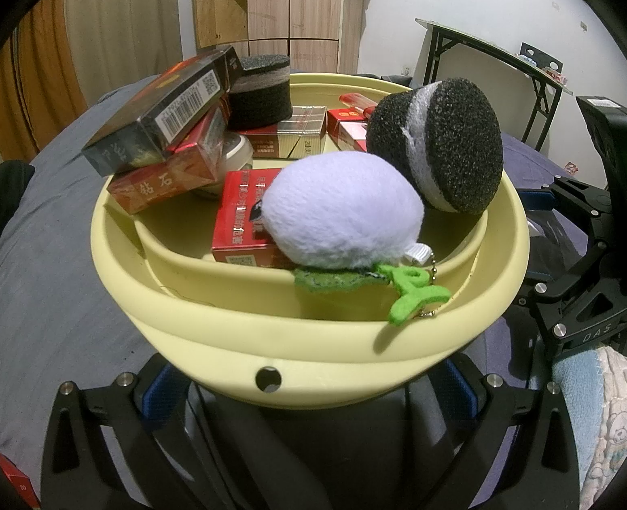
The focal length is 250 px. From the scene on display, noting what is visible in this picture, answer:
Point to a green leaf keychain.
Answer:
(337, 216)

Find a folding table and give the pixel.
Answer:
(494, 50)

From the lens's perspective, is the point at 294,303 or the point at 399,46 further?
the point at 399,46

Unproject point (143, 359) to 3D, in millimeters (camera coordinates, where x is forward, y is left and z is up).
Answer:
(97, 87, -55)

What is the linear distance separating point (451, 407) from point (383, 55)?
6.855ft

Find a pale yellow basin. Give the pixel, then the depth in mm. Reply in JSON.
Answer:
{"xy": [312, 346], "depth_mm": 56}

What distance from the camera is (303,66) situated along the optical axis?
1.326m

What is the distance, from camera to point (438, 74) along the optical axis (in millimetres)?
1276

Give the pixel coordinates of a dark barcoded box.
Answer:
(163, 115)

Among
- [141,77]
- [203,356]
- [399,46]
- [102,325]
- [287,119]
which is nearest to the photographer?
[203,356]

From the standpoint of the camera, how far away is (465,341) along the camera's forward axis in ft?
0.204

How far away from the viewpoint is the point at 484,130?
74mm

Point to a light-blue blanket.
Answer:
(596, 394)

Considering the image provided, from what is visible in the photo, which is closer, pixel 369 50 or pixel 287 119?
pixel 287 119

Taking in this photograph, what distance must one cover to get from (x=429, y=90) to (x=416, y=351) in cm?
8.9

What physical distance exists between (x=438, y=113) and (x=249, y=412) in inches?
5.27

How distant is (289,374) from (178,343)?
0.032 metres

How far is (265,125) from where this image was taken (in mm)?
151

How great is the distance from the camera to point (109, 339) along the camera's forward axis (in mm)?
99

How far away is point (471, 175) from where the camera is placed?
7.9 centimetres

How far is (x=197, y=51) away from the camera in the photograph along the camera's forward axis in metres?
1.317

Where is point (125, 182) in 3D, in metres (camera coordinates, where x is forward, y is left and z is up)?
(0.074, 0.075, 0.028)
